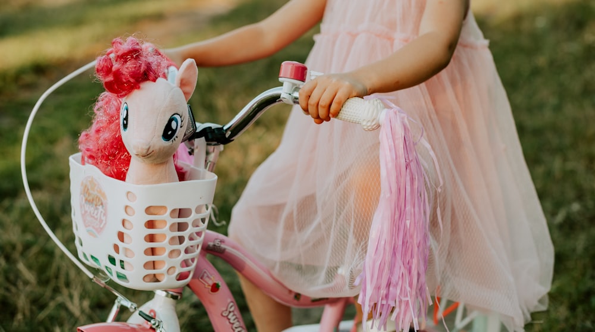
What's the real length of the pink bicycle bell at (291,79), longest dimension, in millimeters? I'd guess 55 mm.
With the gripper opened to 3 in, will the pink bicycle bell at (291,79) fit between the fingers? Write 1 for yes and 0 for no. 1
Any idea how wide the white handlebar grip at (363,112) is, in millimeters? Approximately 35 mm.
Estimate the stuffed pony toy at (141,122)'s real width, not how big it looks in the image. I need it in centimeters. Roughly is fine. Around 14 cm across.
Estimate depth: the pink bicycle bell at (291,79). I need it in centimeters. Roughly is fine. About 133 cm from the camera.
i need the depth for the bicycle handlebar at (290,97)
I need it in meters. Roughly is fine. It's 1.33 m away.
